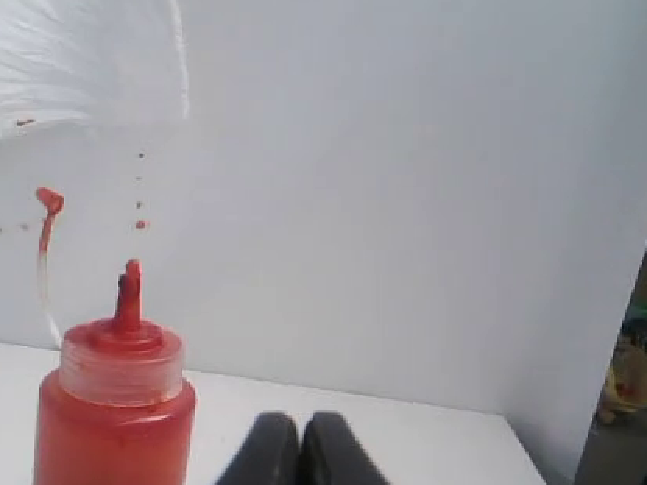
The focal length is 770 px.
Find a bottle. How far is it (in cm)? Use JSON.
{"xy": [106, 457], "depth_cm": 32.7}
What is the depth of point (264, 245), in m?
0.709
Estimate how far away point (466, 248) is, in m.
0.700
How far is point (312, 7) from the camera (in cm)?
63.1
